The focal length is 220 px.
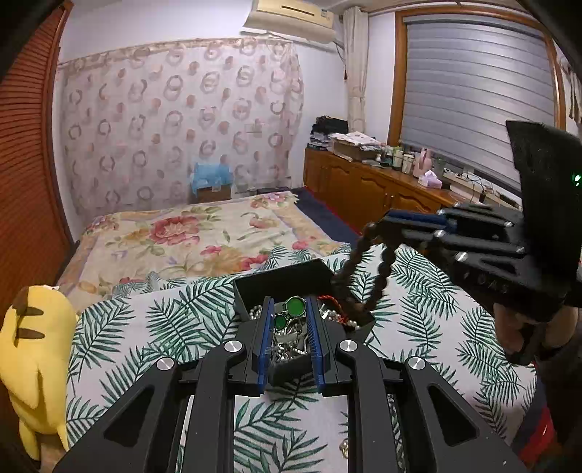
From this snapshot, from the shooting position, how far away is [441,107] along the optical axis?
3.934 ft

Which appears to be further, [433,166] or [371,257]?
[433,166]

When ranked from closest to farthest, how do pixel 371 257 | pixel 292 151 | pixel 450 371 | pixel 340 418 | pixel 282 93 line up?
pixel 340 418
pixel 450 371
pixel 371 257
pixel 282 93
pixel 292 151

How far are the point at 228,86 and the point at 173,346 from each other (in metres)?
2.047

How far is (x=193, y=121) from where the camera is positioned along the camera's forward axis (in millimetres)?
1573

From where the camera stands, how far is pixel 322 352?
74 millimetres

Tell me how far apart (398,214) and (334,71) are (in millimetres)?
2513

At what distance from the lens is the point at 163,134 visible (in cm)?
149.2

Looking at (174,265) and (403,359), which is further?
(174,265)

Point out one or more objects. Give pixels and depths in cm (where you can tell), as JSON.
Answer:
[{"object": "palm-leaf sheet", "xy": [146, 328], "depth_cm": 24.6}, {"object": "black jewelry box", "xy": [284, 280], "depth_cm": 30.1}, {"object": "yellow plush toy", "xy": [33, 349]}, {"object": "dark wooden bead strand", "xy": [364, 277]}, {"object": "red cord", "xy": [342, 320]}]

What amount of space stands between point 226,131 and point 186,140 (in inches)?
14.44

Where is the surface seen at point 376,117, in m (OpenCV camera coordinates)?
(0.819, -1.244, 1.763)

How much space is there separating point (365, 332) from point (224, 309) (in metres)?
0.190

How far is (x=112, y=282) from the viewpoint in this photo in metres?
0.638

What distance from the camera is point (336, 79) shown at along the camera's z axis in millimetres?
1865

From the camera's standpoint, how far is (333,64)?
1765mm

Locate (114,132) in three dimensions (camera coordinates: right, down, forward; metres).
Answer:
(-1.461, -0.956, 1.239)

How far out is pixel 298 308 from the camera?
128 millimetres
